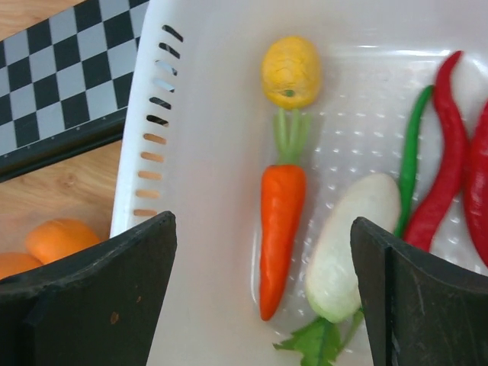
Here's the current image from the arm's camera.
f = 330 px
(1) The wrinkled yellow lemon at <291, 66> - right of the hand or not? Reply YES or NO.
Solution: YES
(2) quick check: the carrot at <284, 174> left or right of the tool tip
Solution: I'm going with right.
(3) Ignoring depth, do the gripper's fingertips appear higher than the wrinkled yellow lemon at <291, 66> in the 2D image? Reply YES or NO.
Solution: NO.
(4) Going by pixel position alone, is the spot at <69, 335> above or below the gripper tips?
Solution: In the image, the spot at <69, 335> is below the gripper tips.
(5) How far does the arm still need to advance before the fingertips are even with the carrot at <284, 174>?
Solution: 4.2 inches or so.
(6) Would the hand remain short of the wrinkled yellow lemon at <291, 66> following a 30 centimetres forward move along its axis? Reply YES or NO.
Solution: NO
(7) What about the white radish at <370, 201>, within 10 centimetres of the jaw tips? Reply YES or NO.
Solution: NO
